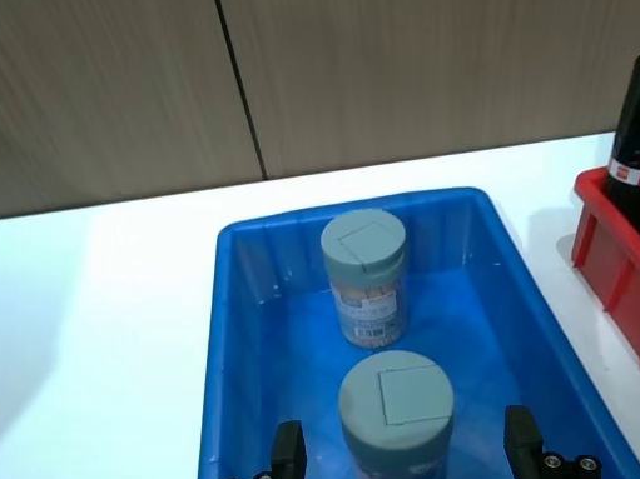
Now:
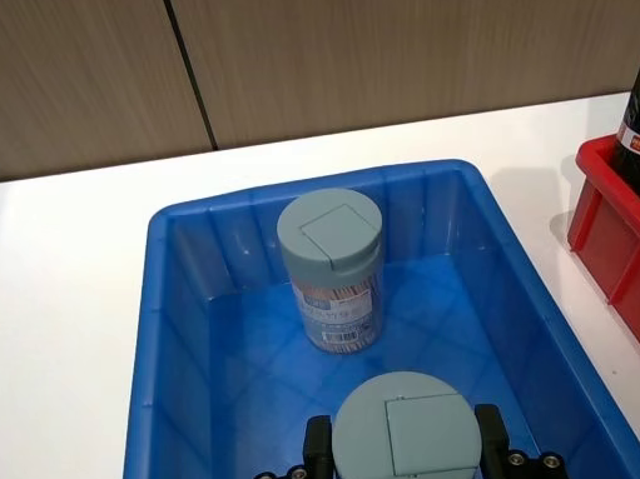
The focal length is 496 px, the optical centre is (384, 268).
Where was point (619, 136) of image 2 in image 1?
[608, 167]
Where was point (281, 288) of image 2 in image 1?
[321, 294]
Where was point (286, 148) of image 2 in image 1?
[326, 178]
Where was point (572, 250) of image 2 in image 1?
[575, 267]
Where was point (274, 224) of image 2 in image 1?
[318, 237]
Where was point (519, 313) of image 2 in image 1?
[518, 312]
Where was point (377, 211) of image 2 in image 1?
[402, 227]
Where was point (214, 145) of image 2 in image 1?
[265, 176]
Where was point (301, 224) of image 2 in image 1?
[340, 237]
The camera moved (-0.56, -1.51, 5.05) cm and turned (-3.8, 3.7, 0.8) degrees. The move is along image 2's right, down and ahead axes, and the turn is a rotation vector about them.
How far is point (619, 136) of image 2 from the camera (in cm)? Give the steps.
Same point in image 1: (608, 167)
Lens distortion: small
With the camera's turn undone = (608, 167) rotated by (3.8, -3.7, -0.8) degrees = (572, 133)
Parallax in x = 572 - 619 = -47 px
Pixels from centre = 572 - 384 = 188 px
Depth = (focal length * move right - pixels from centre * move ahead) / parallax = (496 * (-0.56) - 188 * 5.05) / (-47) = (-277.76 - 949.4) / (-47) = -1227.16 / (-47) = 26.1 cm
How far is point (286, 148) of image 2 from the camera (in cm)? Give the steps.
Same point in image 1: (326, 178)
Lens distortion: small
With the camera's turn undone = (326, 178) rotated by (3.8, -3.7, -0.8) degrees = (291, 144)
Parallax in x = 291 - 286 = 5 px, too small to triangulate
Depth by eye ~ 40.1 cm
